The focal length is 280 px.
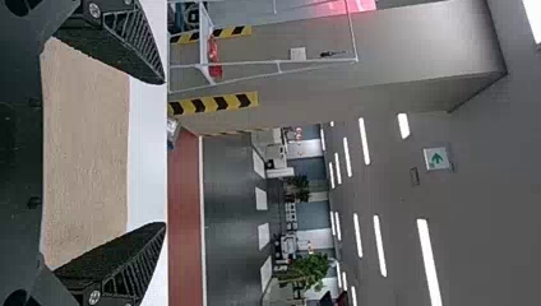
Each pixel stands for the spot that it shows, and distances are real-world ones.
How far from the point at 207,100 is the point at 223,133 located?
0.781 meters

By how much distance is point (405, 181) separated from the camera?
14.060ft

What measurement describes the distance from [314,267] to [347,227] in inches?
76.62

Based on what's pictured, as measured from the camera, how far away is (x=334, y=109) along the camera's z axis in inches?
100.64

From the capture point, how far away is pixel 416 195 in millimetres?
3898

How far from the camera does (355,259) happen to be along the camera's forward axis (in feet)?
29.434

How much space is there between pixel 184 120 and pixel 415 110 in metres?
2.242

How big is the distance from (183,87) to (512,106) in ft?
8.346

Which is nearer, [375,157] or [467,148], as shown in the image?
[467,148]

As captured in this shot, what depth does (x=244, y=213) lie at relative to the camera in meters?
5.273

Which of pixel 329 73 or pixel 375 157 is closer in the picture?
pixel 329 73

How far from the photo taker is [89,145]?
35.1 cm

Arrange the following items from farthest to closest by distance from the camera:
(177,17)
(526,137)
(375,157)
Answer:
(375,157) > (177,17) > (526,137)

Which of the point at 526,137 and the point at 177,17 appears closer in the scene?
the point at 526,137

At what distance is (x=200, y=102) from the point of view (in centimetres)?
227.4

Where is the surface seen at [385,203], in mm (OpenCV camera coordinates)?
(2152, 997, 5340)

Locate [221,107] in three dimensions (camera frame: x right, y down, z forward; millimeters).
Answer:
(-440, -365, 2294)

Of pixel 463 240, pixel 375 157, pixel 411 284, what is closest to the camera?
pixel 463 240

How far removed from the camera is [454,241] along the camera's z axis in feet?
9.825

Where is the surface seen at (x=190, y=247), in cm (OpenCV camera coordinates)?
(-79.5, 91.3, 261.8)

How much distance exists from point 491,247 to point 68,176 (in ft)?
10.201

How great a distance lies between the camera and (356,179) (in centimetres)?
777.3

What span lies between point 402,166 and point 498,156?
6.874 feet
